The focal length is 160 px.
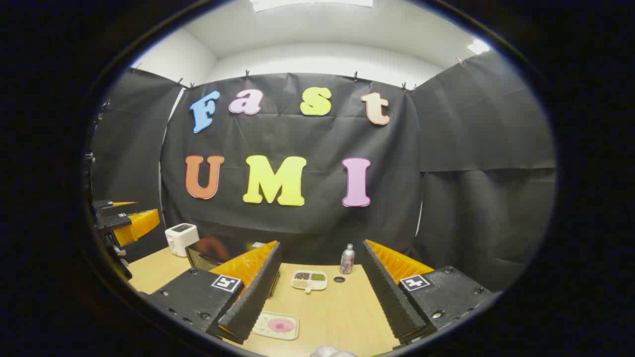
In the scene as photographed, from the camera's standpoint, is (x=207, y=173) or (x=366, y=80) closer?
(x=207, y=173)

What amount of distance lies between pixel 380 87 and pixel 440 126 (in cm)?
58.5

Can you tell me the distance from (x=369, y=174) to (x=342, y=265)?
581 millimetres

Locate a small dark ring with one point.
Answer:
(339, 279)

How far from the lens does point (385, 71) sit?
992mm

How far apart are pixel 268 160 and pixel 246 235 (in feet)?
1.717

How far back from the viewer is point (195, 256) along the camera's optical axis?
1.384ft

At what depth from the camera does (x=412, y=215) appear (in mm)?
870

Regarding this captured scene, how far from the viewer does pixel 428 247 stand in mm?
703

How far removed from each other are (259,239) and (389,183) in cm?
86.5

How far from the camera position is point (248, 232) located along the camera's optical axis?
826mm

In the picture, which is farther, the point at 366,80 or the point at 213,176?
the point at 366,80

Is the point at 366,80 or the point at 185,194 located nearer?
the point at 185,194

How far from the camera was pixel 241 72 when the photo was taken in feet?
2.846

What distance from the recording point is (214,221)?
0.758m

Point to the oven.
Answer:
(206, 253)

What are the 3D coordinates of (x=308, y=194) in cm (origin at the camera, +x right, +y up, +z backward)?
(-5.5, -7.8, -87.4)

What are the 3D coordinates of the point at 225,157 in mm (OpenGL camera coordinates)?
(-547, 162, -810)

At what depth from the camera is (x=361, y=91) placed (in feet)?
3.103

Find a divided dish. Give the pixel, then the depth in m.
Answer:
[309, 280], 0.585 m
